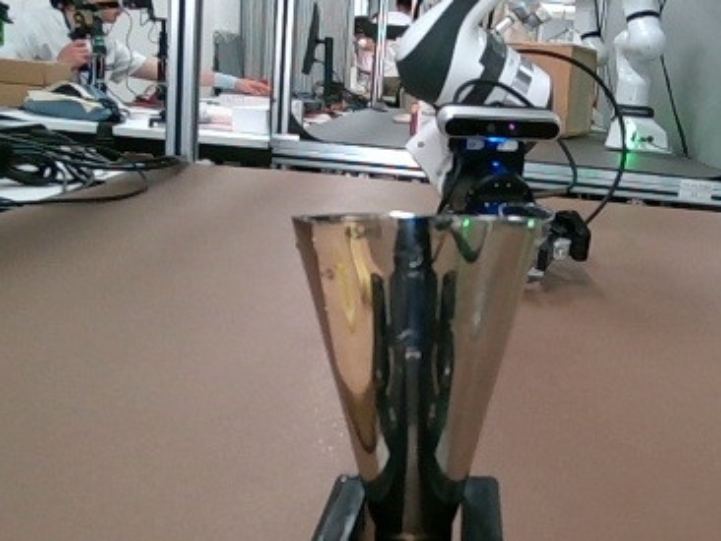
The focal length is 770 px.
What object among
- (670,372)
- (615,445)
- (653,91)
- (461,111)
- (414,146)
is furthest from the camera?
(653,91)

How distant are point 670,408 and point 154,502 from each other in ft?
0.91

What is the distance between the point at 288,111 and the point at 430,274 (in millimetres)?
1841

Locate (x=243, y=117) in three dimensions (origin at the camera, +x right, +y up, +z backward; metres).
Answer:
(-0.301, 0.405, -2.040)

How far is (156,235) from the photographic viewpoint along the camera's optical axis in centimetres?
75.4

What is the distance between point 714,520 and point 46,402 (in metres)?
0.31

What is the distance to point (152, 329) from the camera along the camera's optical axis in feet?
1.64

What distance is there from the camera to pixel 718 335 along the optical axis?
0.55 m

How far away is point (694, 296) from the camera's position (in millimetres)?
661

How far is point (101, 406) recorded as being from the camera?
0.39 meters

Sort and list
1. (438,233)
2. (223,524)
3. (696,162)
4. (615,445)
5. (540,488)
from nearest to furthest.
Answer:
(438,233)
(223,524)
(540,488)
(615,445)
(696,162)

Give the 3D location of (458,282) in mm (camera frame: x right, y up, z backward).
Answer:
(15, -2, -115)

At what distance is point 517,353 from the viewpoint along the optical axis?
1.618 ft

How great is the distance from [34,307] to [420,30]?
1.349 ft

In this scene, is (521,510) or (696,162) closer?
(521,510)

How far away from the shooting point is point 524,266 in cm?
12.1

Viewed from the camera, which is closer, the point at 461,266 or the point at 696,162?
the point at 461,266

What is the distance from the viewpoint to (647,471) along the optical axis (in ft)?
1.14

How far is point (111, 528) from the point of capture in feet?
0.96

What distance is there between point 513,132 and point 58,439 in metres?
0.44

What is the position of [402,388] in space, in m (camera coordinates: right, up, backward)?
(0.007, -0.018, -0.120)

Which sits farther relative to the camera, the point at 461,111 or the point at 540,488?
the point at 461,111

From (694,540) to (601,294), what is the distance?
37.7 cm
